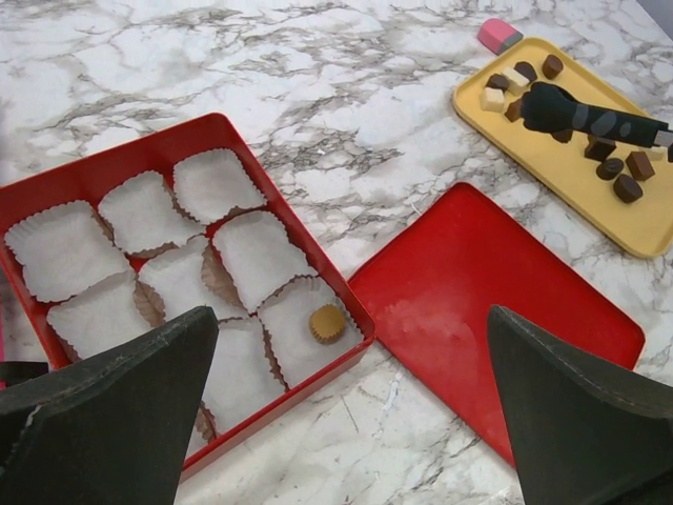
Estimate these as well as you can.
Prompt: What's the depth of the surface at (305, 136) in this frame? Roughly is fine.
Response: 50 centimeters

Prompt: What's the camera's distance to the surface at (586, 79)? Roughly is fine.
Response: 61 centimeters

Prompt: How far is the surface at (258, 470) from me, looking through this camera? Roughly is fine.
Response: 34 centimeters

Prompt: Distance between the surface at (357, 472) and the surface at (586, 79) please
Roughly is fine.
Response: 59 centimeters

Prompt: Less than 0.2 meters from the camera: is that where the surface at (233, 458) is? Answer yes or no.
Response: No

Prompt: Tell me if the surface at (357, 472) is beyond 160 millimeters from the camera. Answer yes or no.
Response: Yes

